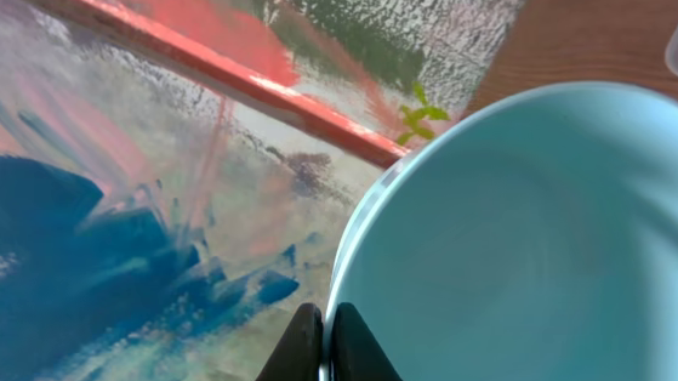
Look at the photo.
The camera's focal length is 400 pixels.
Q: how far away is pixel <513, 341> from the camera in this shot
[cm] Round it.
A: 15
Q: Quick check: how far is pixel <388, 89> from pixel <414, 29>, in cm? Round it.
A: 7
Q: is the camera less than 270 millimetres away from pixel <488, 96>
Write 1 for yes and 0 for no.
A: 0
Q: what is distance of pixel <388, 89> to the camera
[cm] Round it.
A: 48
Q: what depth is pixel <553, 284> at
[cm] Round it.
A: 14
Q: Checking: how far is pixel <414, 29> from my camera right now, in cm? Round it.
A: 46
